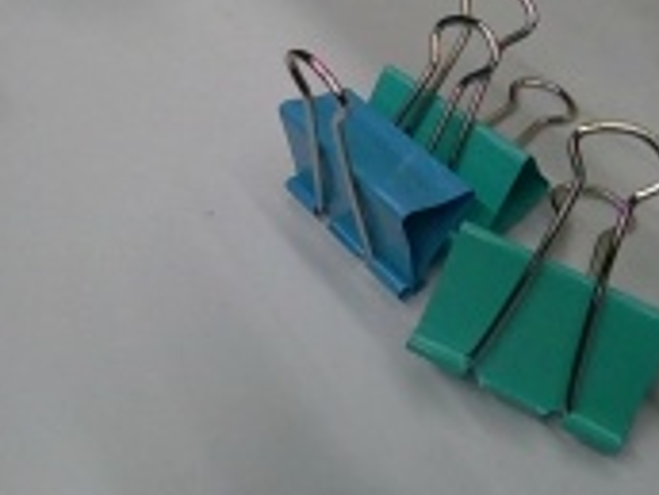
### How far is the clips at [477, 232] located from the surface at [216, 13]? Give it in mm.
126 millimeters

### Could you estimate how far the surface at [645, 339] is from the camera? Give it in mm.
150 millimeters

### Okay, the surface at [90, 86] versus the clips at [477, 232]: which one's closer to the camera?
The clips at [477, 232]

